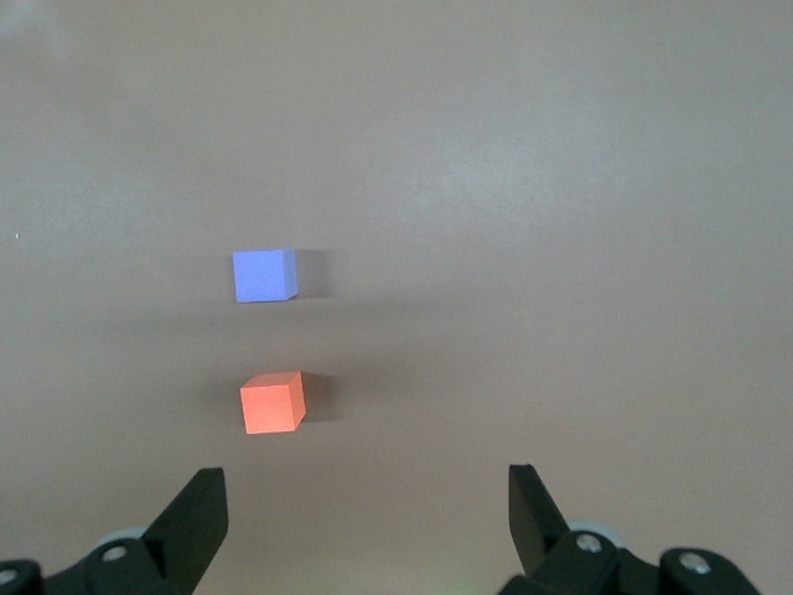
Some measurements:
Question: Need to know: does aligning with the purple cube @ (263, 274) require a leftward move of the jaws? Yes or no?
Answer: Yes.

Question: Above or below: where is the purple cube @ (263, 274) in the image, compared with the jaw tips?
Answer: Above.

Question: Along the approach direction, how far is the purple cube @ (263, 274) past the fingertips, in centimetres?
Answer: 40.7 centimetres.

